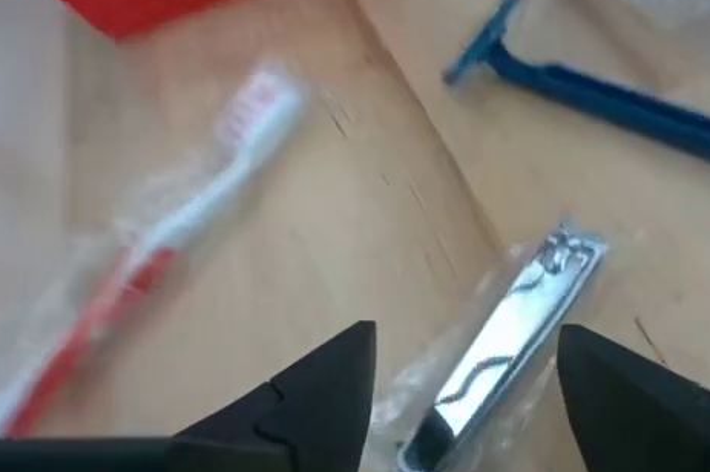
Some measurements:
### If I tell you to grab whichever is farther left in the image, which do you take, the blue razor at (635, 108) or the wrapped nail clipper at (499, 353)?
The wrapped nail clipper.

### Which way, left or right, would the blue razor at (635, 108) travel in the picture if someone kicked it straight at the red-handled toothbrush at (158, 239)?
Left.

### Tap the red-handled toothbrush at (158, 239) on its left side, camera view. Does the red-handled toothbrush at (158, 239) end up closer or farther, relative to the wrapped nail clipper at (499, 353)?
Closer.

